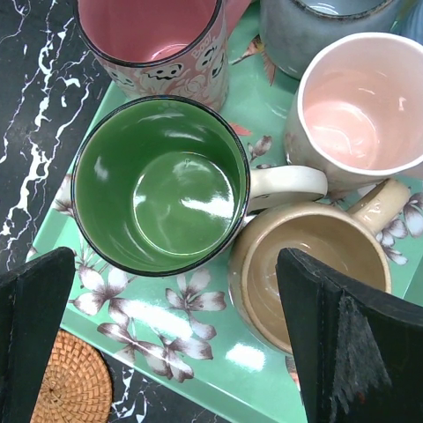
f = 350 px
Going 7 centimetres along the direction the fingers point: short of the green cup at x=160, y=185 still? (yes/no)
Yes

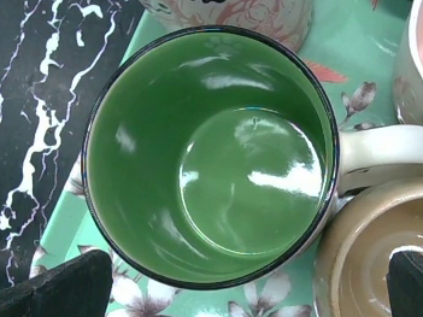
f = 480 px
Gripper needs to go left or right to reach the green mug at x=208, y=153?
Left

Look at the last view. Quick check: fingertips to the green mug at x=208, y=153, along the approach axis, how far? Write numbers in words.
Twelve centimetres

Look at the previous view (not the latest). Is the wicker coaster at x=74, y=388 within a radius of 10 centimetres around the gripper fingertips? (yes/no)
No

